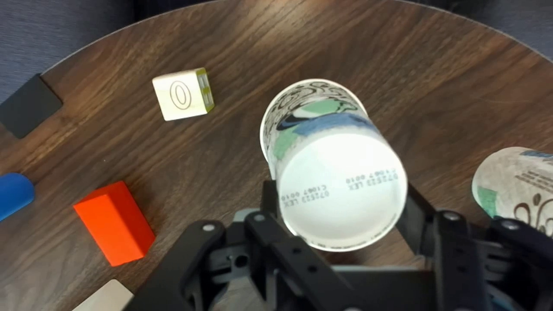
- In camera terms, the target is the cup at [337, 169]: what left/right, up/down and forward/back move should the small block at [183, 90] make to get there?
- right by 0.091 m, down by 0.051 m and back by 0.066 m
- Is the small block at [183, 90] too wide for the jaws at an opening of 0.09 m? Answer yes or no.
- no
